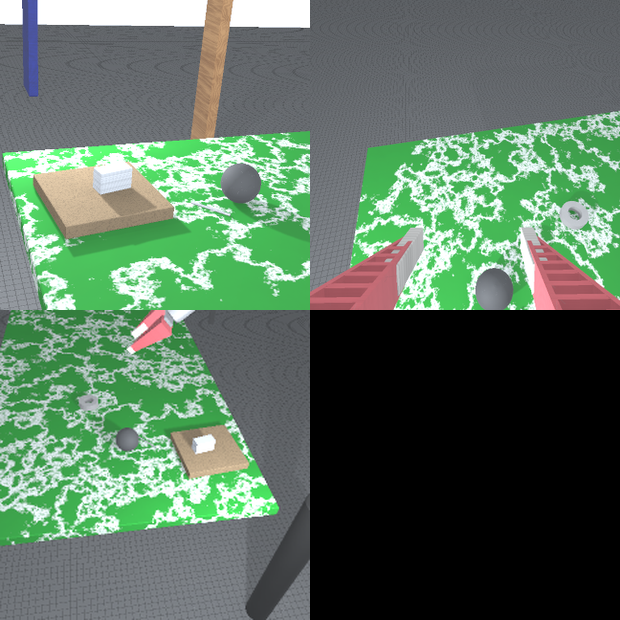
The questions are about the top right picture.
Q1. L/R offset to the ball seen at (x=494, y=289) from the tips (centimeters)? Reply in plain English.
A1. Lining my fingers up with the ball seen at (x=494, y=289) takes a sideways move of 1.9 centimetres right.

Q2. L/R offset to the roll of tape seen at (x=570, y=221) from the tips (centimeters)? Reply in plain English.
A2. Lining my fingers up with the roll of tape seen at (x=570, y=221) takes a sideways move of 19.2 centimetres right.

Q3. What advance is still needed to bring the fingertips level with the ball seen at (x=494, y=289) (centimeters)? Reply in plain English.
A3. Looking down the gripper's axis, the fingertips are behind the ball seen at (x=494, y=289) by 19.0 centimetres.

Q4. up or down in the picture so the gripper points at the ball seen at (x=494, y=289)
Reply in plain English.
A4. For the jaws to point directly at the ball seen at (x=494, y=289), the camera frame direction is down.

